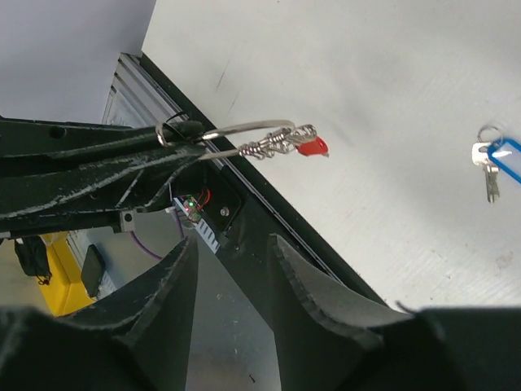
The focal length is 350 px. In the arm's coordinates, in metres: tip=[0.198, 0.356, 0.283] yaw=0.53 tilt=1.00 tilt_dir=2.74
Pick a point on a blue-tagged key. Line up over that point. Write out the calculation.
Blue-tagged key: at (511, 156)
Spot straight below the gripper: (421, 188)
Offset right in the picture ≈ 0.068 m
Offset up in the picture ≈ 0.032 m
Picture right, in the arm's axes = (cos(yaw), sin(yaw)) = (cos(0.53), sin(0.53)) = (0.863, 0.506)
Picture up, in the arm's axes = (-sin(yaw), cos(yaw)) = (-0.506, 0.863)
Move = offset right × picture right + offset up × picture up = 0.068 × (0.863, 0.506) + 0.032 × (-0.506, 0.863) = (0.042, 0.062) m
New position = tip + move = (0.198, 0.356) + (0.042, 0.062) = (0.240, 0.418) m
Distance to move = √(0.042² + 0.062²) = 0.075 m
Lined up before moving (within 0.02 m)? 0.075 ≥ 0.02, so no
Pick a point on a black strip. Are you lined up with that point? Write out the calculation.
Black strip: at (317, 243)
Spot straight below the gripper: (421, 188)
Offset right in the picture ≈ -0.116 m
Offset up in the picture ≈ -0.077 m
Picture right, in the arm's axes = (cos(yaw), sin(yaw)) = (cos(0.53), sin(0.53)) = (0.863, 0.506)
Picture up, in the arm's axes = (-sin(yaw), cos(yaw)) = (-0.506, 0.863)
Move = offset right × picture right + offset up × picture up = -0.116 × (0.863, 0.506) + (-0.077) × (-0.506, 0.863) = (-0.061, -0.125) m
New position = tip + move = (0.198, 0.356) + (-0.061, -0.125) = (0.137, 0.231) m
Distance to move = √((-0.061)² + (-0.125)²) = 0.139 m
Lined up (within 0.02 m)? 0.139 ≥ 0.02, so no
